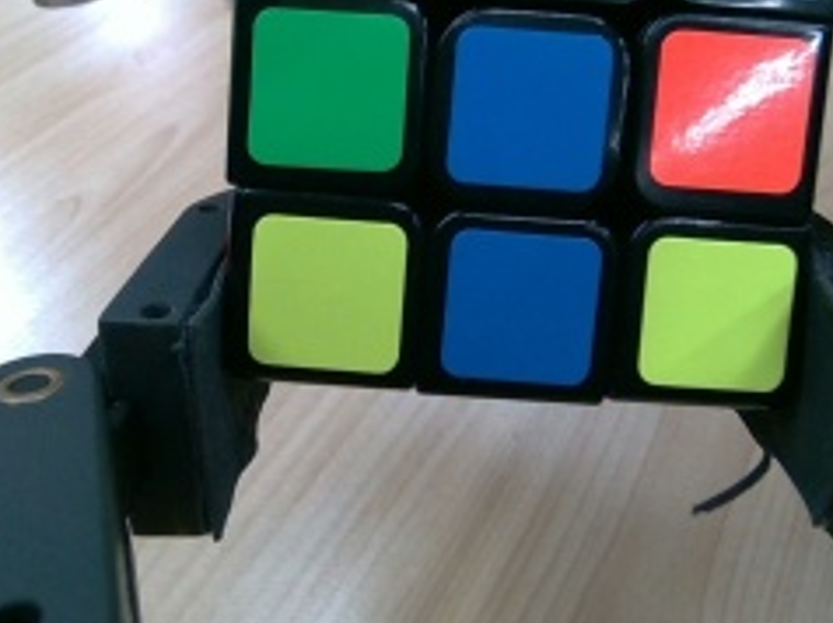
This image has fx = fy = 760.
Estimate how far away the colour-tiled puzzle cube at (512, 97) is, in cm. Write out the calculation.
Physical span ≈ 6.2 cm
Endpoints: (237, 73), (819, 125)
Apparent span = sqrt((819 - 237)^2 + (125 - 73)^2) = 584 px
Depth = focal length * physical span / apparent span = 760 * 6.2 / 584 = 8.1 cm
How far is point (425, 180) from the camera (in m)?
0.08
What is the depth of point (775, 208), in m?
0.08
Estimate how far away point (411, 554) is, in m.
0.16
